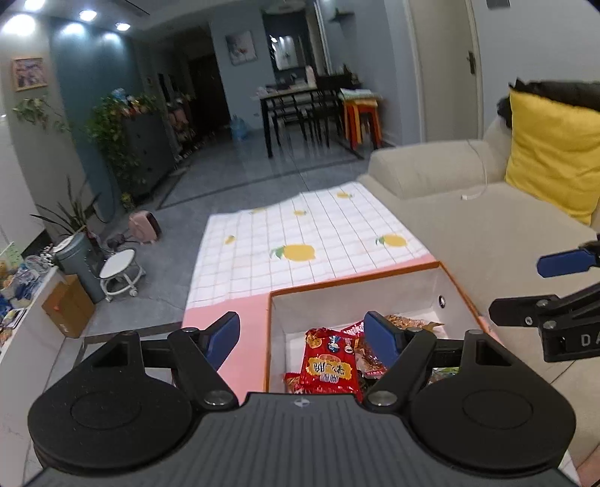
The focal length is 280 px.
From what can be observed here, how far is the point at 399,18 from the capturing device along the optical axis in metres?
1.671

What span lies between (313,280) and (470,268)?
36.8cm

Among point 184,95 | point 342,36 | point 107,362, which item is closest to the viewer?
point 107,362

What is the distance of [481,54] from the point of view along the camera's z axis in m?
1.063

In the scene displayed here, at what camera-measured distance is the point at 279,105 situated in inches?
132.18

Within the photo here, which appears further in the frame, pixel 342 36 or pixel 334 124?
pixel 334 124

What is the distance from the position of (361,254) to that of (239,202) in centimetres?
167.0

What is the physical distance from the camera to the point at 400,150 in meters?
1.043

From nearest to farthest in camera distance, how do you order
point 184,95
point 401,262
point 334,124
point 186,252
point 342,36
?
point 401,262
point 186,252
point 342,36
point 334,124
point 184,95

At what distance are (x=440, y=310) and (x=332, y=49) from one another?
4.105 meters

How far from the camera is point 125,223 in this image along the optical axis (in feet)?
7.580

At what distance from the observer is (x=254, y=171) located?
2.817m

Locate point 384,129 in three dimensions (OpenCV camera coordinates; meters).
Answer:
(0.844, -1.234, 2.584)

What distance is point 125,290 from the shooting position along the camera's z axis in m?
1.310

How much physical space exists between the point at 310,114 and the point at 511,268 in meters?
3.567

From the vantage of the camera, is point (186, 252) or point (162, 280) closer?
point (162, 280)

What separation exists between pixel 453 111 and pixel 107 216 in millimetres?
3544

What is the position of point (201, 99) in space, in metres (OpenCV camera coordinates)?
(-2.080, -3.141, 4.940)

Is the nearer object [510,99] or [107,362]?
[107,362]

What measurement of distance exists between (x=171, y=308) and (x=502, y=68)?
7.022 feet

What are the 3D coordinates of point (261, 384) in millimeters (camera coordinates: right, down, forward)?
(-68, 225, 425)

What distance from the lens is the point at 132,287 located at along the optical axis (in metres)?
1.348

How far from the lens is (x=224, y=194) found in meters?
2.386
